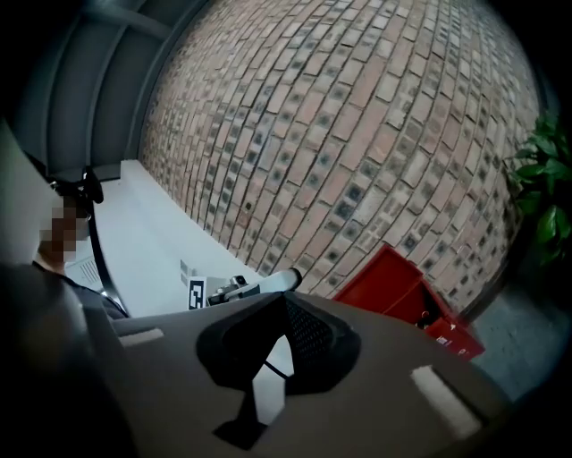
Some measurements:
The spot at pixel <226, 219> and the spot at pixel <305, 148>: which is further from the camera? Answer: the spot at pixel <226, 219>
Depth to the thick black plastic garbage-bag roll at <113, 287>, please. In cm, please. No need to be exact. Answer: not in this picture
How far away from the viewer does the brick wall at <357, 134> sit? In cm, please. No need to be exact. Answer: 32 cm
